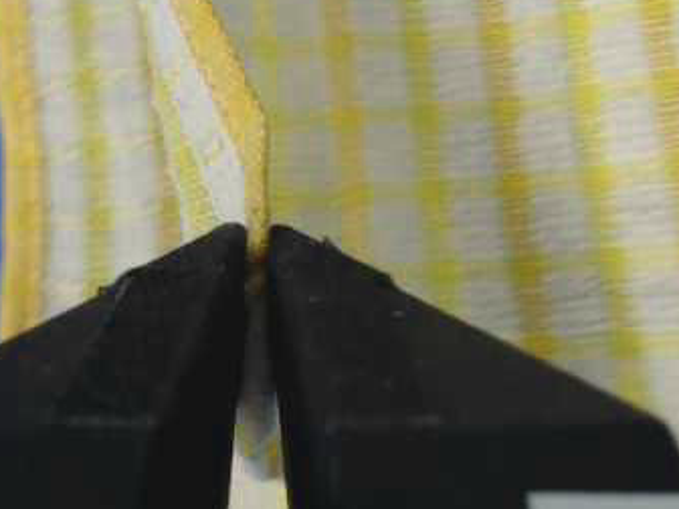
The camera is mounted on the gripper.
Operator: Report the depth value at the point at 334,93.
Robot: Somewhere near 22.2 centimeters.
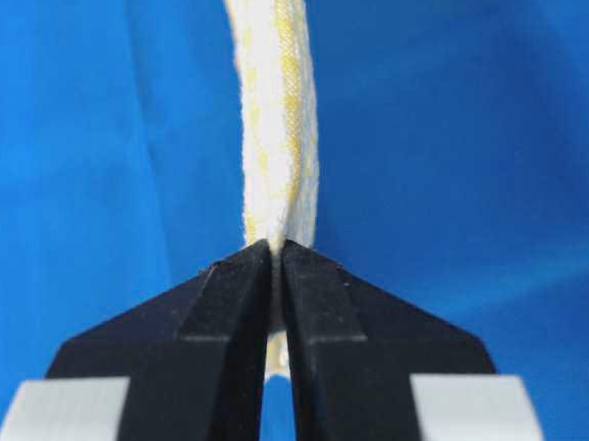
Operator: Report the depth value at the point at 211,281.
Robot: Somewhere near 11.9 centimeters.
